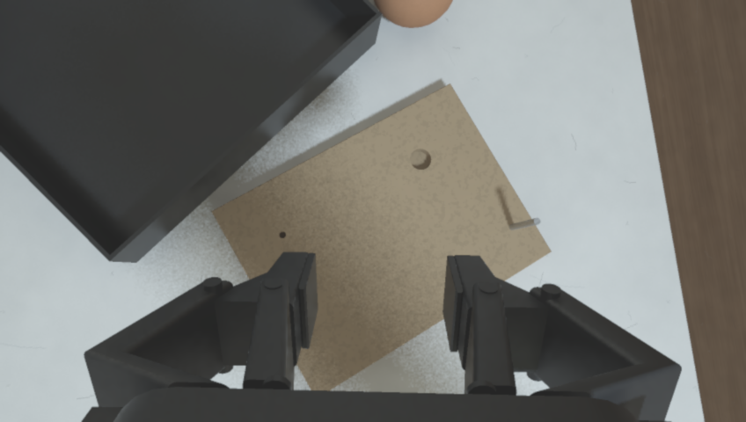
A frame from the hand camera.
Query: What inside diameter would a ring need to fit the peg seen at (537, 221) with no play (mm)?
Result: 4 mm
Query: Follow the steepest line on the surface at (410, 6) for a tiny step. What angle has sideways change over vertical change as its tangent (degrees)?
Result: 25 deg
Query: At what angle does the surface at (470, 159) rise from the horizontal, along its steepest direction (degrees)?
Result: 0 deg
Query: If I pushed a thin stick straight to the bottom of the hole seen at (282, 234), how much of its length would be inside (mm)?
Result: 7 mm
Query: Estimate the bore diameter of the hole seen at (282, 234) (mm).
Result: 4 mm
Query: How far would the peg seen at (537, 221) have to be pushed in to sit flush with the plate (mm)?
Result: 37 mm
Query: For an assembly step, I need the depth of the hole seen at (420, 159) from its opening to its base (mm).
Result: 7 mm
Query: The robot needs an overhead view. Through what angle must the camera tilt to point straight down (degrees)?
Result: 9 deg
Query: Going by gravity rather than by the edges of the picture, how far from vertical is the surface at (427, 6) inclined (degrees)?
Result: 26 deg
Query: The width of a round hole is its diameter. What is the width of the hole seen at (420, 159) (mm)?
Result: 14 mm
